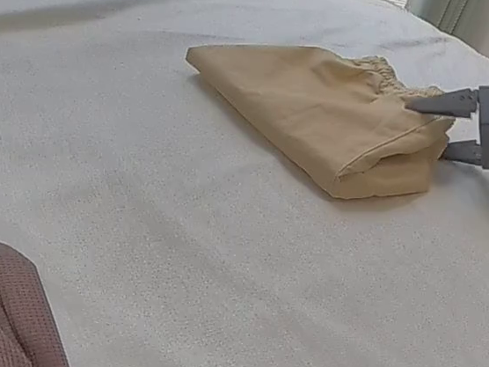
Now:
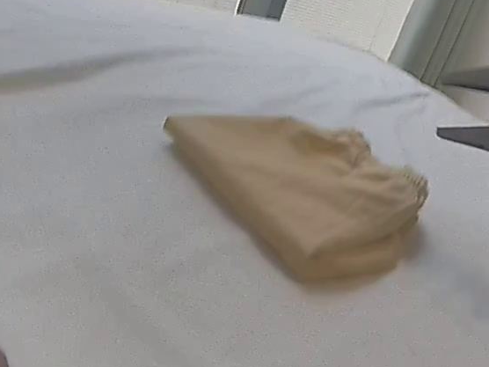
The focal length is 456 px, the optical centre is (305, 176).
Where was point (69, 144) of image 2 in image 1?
[92, 76]
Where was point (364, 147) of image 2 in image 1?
[388, 73]
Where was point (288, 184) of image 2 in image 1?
[318, 107]
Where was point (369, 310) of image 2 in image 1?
[405, 230]
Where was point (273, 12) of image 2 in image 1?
out of view
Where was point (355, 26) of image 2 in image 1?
out of view
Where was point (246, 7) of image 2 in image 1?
out of view
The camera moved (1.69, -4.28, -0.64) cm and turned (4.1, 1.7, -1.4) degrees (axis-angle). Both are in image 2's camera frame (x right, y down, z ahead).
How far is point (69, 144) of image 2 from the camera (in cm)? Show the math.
Match in image 1: (92, 76)
Lens distortion: too large to triangulate
Estimated depth ≈ 43.5 cm
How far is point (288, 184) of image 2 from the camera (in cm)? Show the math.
Match in image 1: (318, 107)
Lens distortion: small
Without the rotation = (318, 107) rotated by (-4.1, -1.7, 1.4) degrees = (306, 140)
Shift in y = 140 - 184 = -44 px
Pixels from centre = 140 - 176 = -36 px
Depth = (focal length * move down - pixels from centre * move ahead) / shift = (456 * (-4.28) - (-36) * (-0.64)) / (-44) = (-1951.68 - 23.04) / (-44) = -1974.72 / (-44) = 44.9 cm
